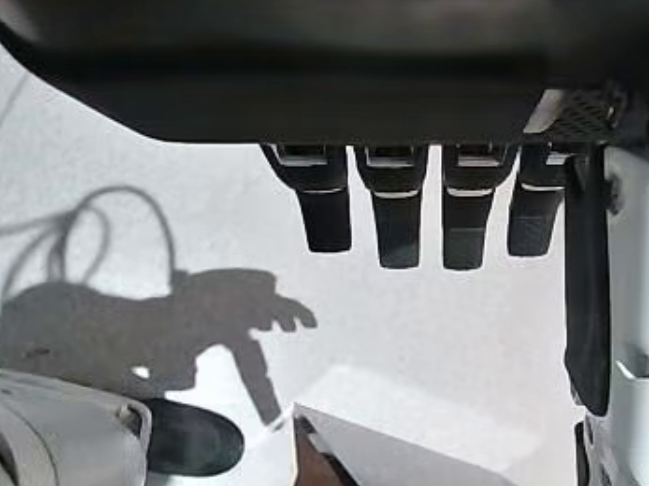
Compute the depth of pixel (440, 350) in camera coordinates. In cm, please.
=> Roughly 67.7 cm.
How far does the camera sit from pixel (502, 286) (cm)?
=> Pixel (502, 286) sits about 71.8 cm away.
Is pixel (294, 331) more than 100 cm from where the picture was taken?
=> nope
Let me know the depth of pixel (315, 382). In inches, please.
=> Around 24.9 in.
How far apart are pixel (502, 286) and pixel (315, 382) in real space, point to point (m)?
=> Approximately 0.259 m.
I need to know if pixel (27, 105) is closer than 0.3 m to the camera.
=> nope
